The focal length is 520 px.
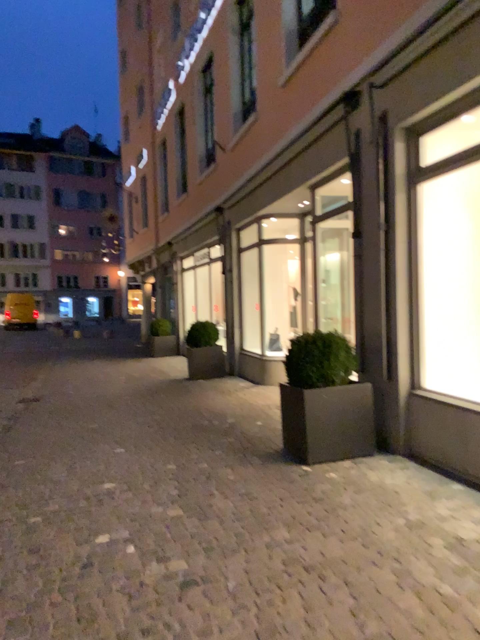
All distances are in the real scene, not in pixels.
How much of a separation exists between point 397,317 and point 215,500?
2020mm

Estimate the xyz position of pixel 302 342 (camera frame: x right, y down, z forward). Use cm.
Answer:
(54, 25, 442)

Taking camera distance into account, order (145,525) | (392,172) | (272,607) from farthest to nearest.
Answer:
(392,172) > (145,525) > (272,607)

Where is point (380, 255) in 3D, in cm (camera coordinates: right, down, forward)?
(120, -49, 445)

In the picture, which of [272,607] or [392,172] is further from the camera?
[392,172]

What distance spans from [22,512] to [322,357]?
246 cm

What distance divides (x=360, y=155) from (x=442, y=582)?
3.53m

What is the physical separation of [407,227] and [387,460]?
1.84 m

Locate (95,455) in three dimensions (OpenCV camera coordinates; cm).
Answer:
(-129, 127, 469)

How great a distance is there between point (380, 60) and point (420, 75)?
1.29 ft

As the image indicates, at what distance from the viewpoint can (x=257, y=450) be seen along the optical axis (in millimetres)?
4578

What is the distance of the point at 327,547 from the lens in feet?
8.85

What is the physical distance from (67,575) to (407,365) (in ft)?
9.40

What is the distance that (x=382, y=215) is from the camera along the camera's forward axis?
4.42 meters

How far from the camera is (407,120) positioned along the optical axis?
3982mm

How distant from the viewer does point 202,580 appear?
247cm

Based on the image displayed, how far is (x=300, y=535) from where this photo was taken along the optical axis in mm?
2865

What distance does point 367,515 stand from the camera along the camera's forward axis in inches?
121

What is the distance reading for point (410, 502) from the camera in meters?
3.22

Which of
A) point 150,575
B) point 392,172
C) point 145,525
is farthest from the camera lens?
point 392,172

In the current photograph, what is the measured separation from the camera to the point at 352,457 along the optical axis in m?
4.22

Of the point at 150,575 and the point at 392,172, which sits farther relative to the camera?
the point at 392,172

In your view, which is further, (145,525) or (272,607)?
(145,525)
